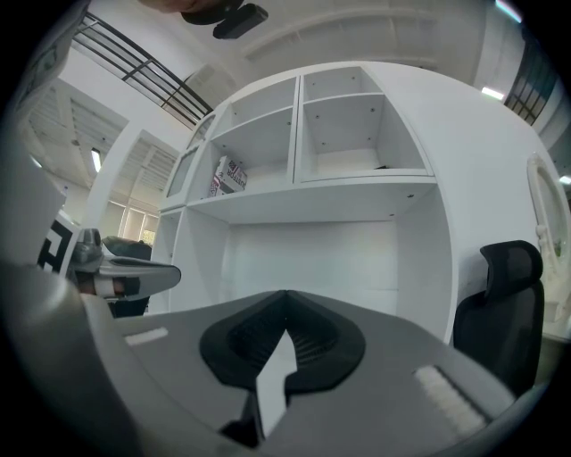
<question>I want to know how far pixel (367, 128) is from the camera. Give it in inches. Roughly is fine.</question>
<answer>approximately 15 inches</answer>
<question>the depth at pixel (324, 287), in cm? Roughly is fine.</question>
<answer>approximately 44 centimetres</answer>
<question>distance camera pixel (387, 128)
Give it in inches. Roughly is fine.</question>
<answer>approximately 12 inches</answer>
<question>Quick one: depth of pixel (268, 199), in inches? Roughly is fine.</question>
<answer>approximately 13 inches</answer>
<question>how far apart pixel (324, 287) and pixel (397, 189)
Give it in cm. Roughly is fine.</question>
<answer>approximately 38 centimetres</answer>
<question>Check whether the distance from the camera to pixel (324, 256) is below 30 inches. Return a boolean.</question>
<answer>true</answer>
